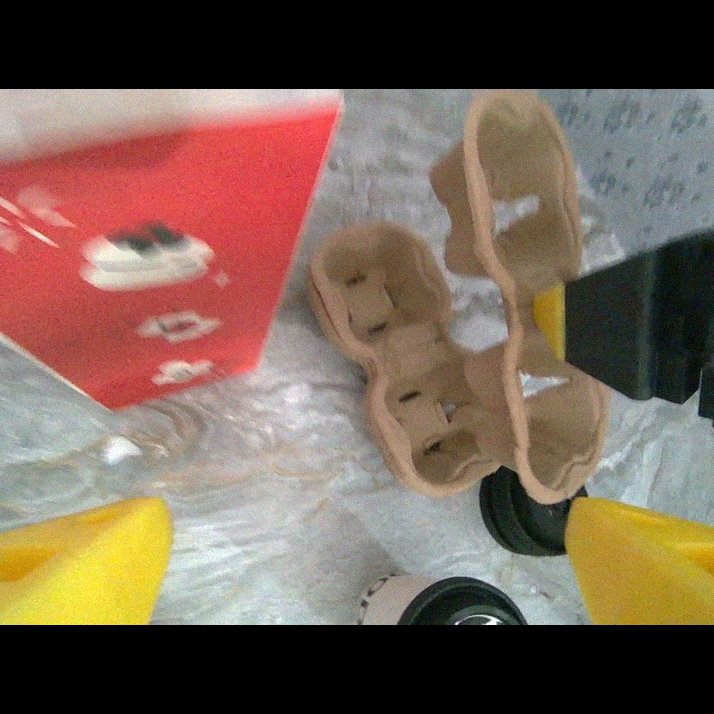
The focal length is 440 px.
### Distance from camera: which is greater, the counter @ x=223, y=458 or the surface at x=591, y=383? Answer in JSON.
{"value": "counter @ x=223, y=458"}

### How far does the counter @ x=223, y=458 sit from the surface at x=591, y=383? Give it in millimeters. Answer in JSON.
{"value_mm": 257}

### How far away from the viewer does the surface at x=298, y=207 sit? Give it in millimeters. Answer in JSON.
{"value_mm": 151}

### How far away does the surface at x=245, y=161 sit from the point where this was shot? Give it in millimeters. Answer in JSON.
{"value_mm": 118}

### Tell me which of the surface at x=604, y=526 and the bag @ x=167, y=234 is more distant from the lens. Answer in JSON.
{"value": "bag @ x=167, y=234"}

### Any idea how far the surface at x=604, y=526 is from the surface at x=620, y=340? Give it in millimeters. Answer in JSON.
{"value_mm": 112}

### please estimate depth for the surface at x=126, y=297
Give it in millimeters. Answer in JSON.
{"value_mm": 163}

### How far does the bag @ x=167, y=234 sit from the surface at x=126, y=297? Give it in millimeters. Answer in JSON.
{"value_mm": 41}

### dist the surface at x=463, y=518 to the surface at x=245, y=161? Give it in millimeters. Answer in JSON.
{"value_mm": 343}

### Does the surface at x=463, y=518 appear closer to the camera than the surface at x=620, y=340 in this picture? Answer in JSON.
{"value": false}

